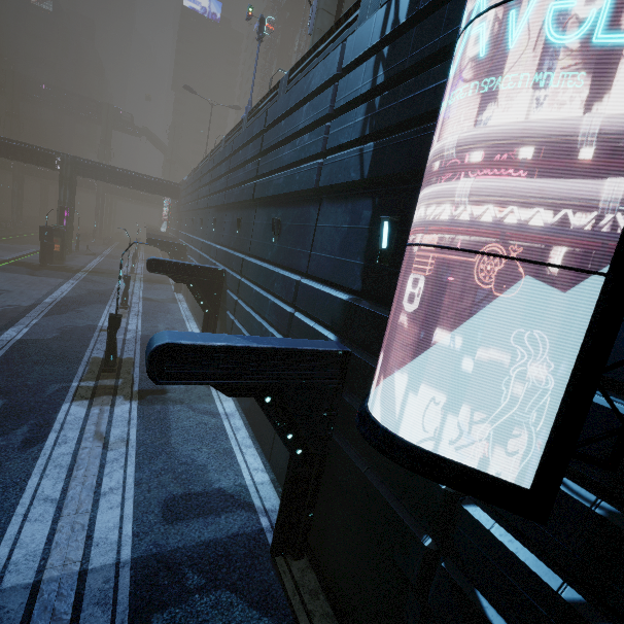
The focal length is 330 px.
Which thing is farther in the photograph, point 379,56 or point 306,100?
point 306,100

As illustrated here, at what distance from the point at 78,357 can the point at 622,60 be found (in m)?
18.5

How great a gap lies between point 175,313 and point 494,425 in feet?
82.8

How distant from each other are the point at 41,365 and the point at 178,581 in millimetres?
11586

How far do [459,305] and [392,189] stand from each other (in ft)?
9.17

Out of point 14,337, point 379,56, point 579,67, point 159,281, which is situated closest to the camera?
point 579,67

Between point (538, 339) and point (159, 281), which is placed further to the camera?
point (159, 281)

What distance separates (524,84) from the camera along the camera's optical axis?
4.03m

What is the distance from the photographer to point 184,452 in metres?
10.1

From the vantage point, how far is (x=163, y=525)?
7.55 m

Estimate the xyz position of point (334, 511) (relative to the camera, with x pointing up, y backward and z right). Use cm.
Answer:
(-421, -696, 48)

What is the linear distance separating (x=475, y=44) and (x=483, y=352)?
457 centimetres

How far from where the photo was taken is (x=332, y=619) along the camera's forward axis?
626 centimetres

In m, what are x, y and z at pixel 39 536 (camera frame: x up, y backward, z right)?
(-4.57, -6.80, -5.53)

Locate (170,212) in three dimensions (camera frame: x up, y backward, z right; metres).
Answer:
(17.81, -59.53, -25.27)

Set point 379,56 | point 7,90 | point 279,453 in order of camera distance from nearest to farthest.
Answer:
point 379,56 → point 279,453 → point 7,90

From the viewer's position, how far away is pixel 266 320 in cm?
1160

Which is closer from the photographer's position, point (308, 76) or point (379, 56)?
point (379, 56)

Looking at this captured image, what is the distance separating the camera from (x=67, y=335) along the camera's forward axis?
17313 millimetres

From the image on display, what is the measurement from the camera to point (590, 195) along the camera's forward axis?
3.42m

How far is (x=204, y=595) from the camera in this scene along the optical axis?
626 centimetres

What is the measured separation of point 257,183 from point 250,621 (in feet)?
43.4

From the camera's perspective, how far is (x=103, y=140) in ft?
254
